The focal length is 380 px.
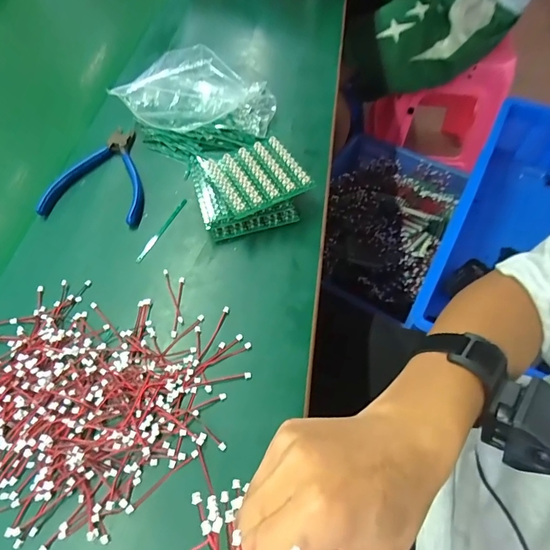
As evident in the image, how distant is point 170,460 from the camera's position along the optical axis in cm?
27.7

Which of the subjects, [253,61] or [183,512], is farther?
[253,61]

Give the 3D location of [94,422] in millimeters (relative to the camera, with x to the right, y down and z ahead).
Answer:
(-135, 109, 286)

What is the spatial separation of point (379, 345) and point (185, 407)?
273mm

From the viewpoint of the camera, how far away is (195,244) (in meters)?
0.377

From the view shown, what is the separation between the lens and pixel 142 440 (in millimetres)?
280

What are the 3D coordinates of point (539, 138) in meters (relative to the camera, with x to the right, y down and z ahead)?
(0.641, -0.331, 0.931)

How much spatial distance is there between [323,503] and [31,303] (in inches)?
12.09

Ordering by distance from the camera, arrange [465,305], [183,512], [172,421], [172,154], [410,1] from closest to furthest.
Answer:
1. [183,512]
2. [172,421]
3. [465,305]
4. [172,154]
5. [410,1]

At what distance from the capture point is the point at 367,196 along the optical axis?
0.882 meters

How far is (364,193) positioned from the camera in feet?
2.914

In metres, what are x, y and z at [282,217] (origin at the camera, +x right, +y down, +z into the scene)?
(0.007, -0.058, 0.386)

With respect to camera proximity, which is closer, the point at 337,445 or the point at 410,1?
the point at 337,445

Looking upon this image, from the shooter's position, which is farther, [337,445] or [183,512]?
[183,512]

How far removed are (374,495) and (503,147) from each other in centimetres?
101.2

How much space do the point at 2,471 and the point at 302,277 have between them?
275mm

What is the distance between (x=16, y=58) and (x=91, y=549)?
3.503 ft

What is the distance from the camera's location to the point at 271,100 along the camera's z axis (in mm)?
475

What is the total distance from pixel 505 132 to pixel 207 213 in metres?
0.881

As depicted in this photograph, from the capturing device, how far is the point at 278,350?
12.67 inches

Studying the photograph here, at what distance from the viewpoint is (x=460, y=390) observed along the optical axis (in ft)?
0.789

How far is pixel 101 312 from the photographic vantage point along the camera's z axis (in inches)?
13.41

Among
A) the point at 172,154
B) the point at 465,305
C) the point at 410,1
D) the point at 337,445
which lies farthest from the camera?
the point at 410,1
